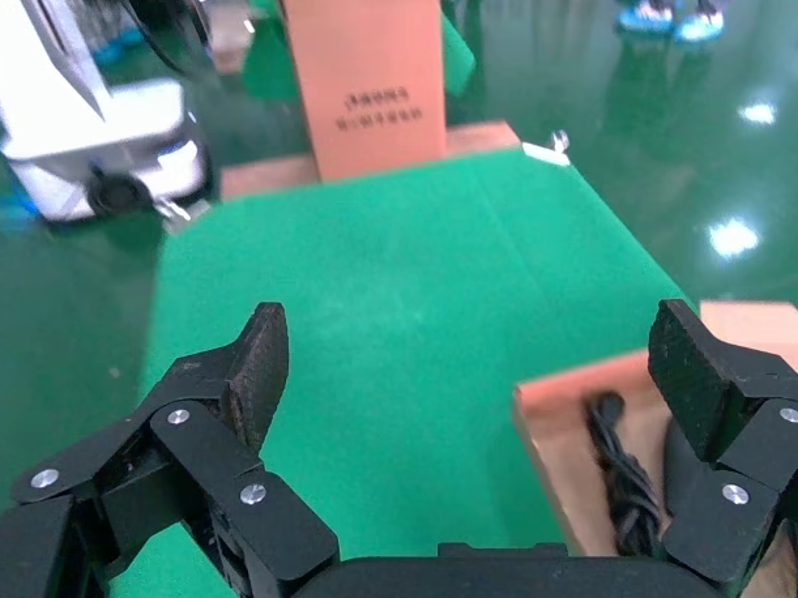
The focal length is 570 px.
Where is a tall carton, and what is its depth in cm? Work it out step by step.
Location: (365, 69)
Edge pixels: (297, 76), (442, 68)
Apparent size = √((442 - 297)² + (76 - 68)²) = 145 px
Real size ≈ 40.5 cm
Depth = focal length × real size / apparent size = 570 × 40.5 / 145 = 159.2 cm
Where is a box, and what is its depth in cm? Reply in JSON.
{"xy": [558, 435], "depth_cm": 50.7}
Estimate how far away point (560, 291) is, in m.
0.66
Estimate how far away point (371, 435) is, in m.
0.53
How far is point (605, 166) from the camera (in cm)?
208.0
